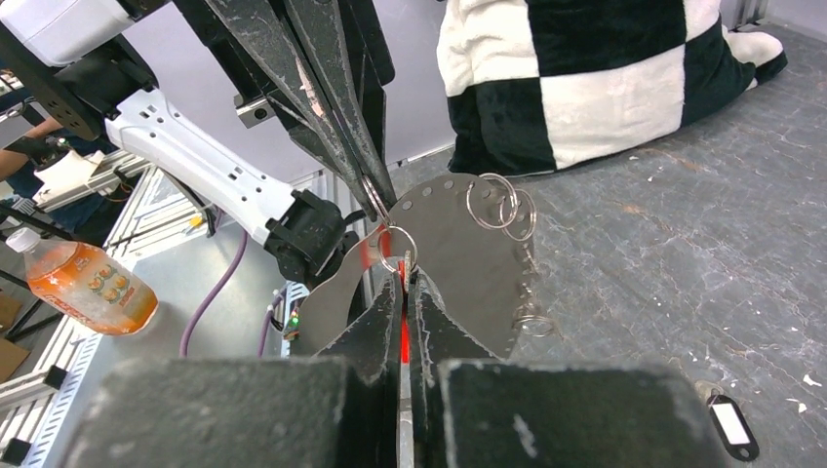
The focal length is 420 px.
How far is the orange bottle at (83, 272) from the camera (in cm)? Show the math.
True span: about 10.0 cm
Endpoints: (60, 311), (98, 249)
Span in the image = sqrt((98 - 60)^2 + (311 - 249)^2) = 73 px
Depth = focal length * true span / span in the image = 420 * 10.0 / 73 = 57.5 cm
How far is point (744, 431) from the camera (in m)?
0.321
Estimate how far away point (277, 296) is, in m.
0.597
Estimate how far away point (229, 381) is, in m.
0.033
